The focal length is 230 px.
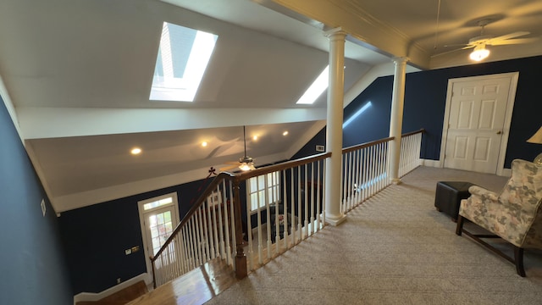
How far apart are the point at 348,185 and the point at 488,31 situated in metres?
3.23

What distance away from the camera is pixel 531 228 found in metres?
1.87

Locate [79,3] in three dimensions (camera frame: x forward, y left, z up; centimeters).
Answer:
(207, 170, 132)

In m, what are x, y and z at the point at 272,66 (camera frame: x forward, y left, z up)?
(3.98, -0.02, 1.47)

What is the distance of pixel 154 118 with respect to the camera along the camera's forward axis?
367 cm

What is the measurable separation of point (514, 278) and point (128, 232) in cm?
676

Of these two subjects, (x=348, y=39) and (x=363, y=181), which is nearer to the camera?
(x=348, y=39)

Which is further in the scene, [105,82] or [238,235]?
[105,82]

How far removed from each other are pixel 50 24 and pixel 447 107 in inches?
258

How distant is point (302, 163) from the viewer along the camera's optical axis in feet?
7.89

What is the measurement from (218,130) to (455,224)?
436 centimetres

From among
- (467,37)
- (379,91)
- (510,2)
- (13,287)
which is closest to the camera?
(13,287)

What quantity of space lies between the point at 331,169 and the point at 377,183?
159 cm

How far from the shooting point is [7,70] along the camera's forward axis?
228 cm

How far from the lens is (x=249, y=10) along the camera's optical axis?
2559mm

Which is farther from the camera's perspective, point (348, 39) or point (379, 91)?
point (379, 91)

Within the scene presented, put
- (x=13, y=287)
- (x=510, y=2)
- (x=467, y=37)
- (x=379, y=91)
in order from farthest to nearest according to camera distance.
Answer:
(x=379, y=91) → (x=467, y=37) → (x=510, y=2) → (x=13, y=287)

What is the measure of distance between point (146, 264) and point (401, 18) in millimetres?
7273

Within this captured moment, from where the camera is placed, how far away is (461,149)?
5012 millimetres

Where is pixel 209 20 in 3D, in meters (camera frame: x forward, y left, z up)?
(2.76, 0.73, 1.56)

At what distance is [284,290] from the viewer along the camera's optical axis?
1824 millimetres

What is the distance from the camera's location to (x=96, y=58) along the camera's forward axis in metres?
2.54

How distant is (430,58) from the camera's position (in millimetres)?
5039
